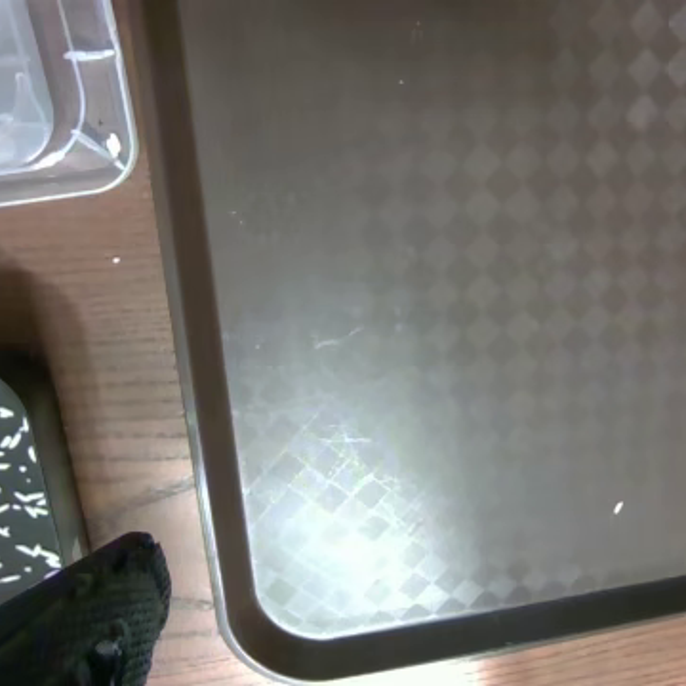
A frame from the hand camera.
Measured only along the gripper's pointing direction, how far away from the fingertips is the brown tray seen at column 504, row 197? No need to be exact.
7 in.
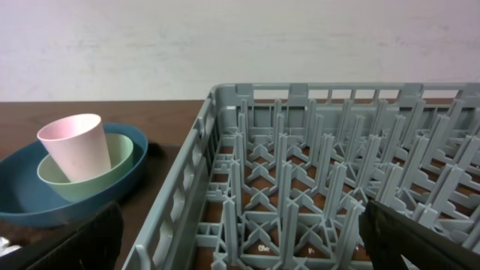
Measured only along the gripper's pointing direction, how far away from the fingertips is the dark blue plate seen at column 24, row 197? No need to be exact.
7 in.
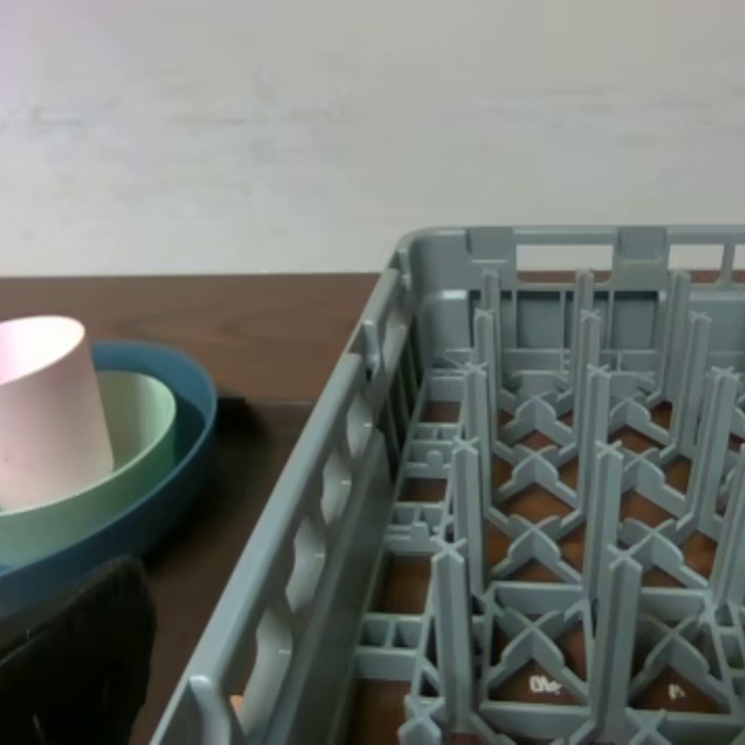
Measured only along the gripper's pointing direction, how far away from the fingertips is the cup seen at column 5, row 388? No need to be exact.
7 in.
